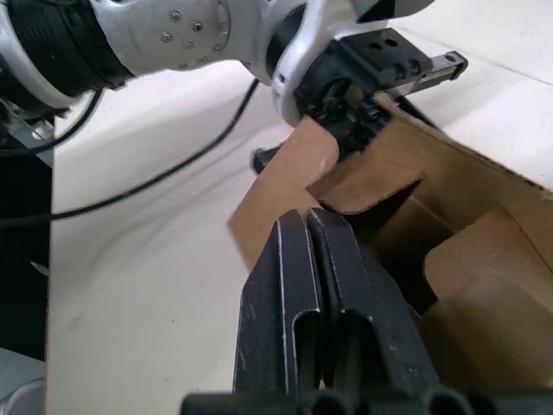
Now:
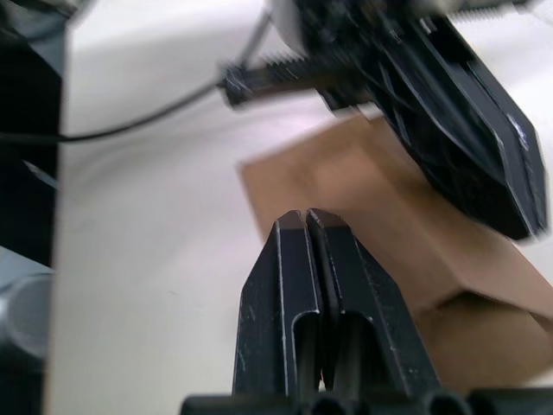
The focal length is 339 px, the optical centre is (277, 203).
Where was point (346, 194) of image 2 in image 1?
hidden
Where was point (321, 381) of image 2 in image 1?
on the gripper
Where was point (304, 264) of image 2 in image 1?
on the gripper
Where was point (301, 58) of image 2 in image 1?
moved
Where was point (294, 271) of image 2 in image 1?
on the gripper
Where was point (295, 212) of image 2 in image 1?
on the gripper
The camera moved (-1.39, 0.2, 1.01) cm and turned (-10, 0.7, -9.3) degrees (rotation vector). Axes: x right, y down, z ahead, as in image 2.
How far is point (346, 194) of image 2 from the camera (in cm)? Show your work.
Match in image 1: hidden, so can't triangulate
Depth by eye ≈ 11.5 cm
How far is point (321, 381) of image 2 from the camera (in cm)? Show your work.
Match in image 1: it moves with the camera, so can't triangulate
Depth by eye ≈ 7.0 cm
